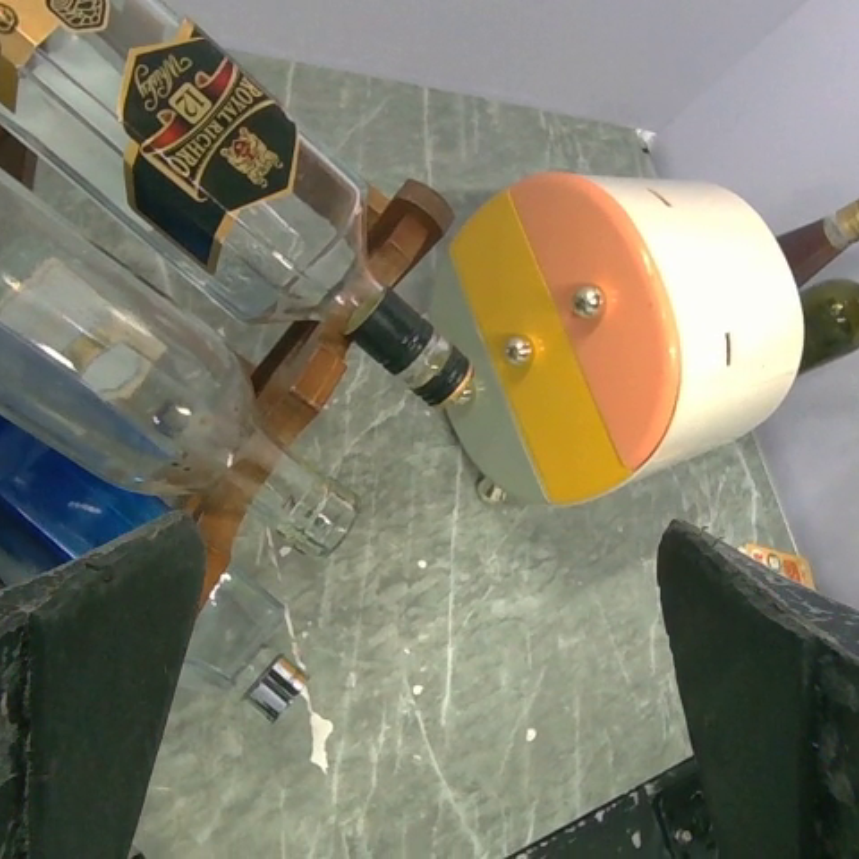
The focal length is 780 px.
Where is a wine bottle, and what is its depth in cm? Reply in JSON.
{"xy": [106, 81], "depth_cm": 26.4}
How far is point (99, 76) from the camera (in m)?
0.263
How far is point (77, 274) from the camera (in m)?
0.246
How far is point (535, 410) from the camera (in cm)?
56.5
